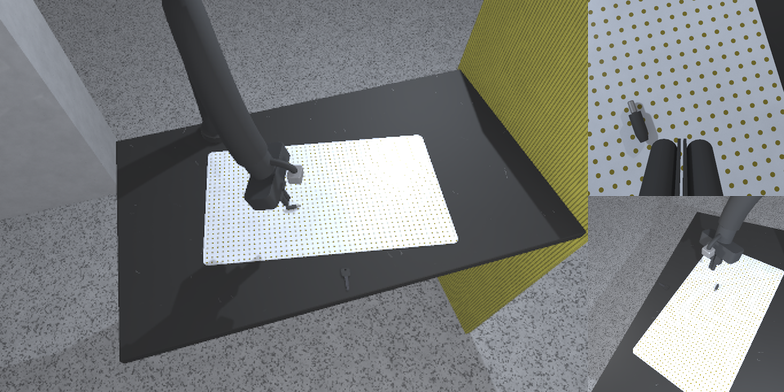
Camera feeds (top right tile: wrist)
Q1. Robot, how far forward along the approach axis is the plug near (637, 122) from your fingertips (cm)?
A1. The plug near (637, 122) is 7.5 centimeters ahead.

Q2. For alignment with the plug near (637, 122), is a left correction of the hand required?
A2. Yes

